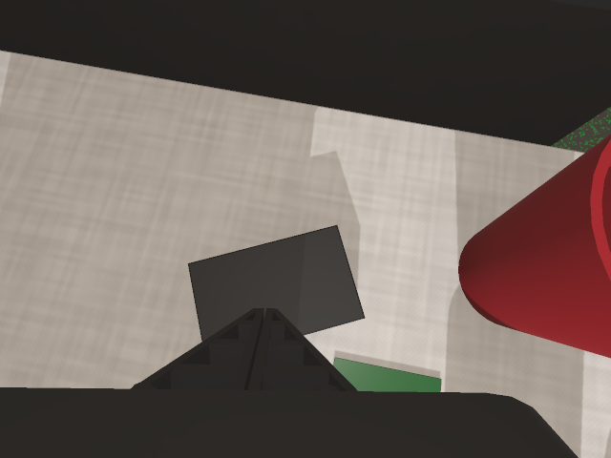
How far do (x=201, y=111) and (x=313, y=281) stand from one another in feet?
0.435

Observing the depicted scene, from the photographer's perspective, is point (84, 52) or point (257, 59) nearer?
point (257, 59)

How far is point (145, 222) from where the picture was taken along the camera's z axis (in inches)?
7.46

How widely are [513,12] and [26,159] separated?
60.0cm

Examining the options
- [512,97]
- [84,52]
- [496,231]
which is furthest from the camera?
[84,52]

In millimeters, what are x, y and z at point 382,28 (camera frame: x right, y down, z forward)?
(125, -327, 531)

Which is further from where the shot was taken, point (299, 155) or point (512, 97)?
point (512, 97)

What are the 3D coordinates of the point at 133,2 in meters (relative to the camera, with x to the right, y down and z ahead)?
(-0.305, -0.402, 0.578)

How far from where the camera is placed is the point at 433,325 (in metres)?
0.177

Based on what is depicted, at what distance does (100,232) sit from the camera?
0.617ft

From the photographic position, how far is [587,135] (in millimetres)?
1229

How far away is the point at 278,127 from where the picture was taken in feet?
0.672

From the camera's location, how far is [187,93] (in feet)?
0.690

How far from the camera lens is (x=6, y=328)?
175 millimetres

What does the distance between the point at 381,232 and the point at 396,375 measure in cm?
7.7

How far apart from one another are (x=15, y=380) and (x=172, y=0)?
615 millimetres

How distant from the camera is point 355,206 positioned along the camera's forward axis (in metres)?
0.193
